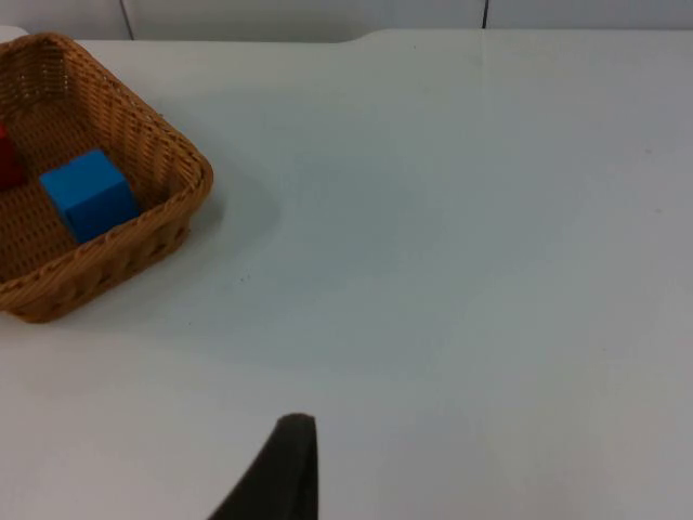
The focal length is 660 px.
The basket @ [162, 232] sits 48.9 cm from the camera.
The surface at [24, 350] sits 47.1 cm from the camera.
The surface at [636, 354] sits 45.1 cm from the camera.
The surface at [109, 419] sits 43.4 cm from the camera.
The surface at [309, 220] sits 54.4 cm from the camera.
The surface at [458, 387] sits 43.9 cm from the camera.
